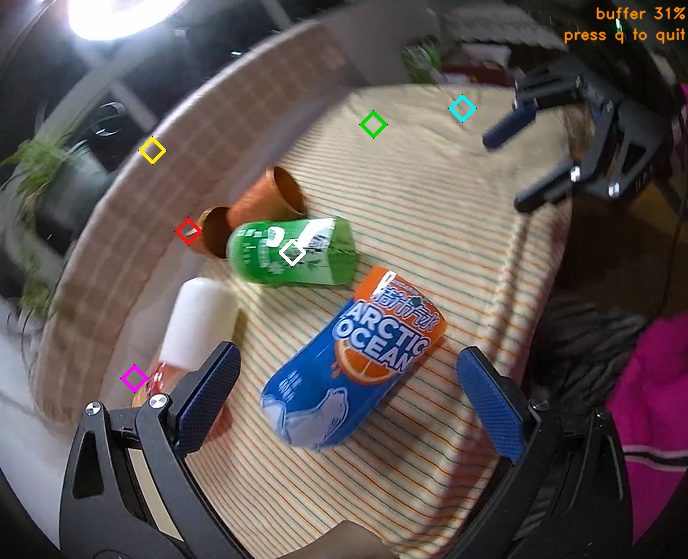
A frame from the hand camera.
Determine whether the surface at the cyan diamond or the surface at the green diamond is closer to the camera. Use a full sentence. From the camera's viewpoint, the closer of the surface at the cyan diamond and the surface at the green diamond is the surface at the cyan diamond.
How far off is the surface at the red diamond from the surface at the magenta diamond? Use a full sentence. The straight-line distance between the surface at the magenta diamond and the surface at the red diamond is 10.9in.
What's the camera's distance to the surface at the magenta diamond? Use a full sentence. The z-distance from the camera to the surface at the magenta diamond is 12.7in.
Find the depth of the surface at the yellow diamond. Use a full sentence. Seen from the camera, the surface at the yellow diamond lies at a depth of 10.4in.
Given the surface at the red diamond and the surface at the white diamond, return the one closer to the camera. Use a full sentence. In the depth comparison of the surface at the red diamond and the surface at the white diamond, the closer one is the surface at the white diamond.
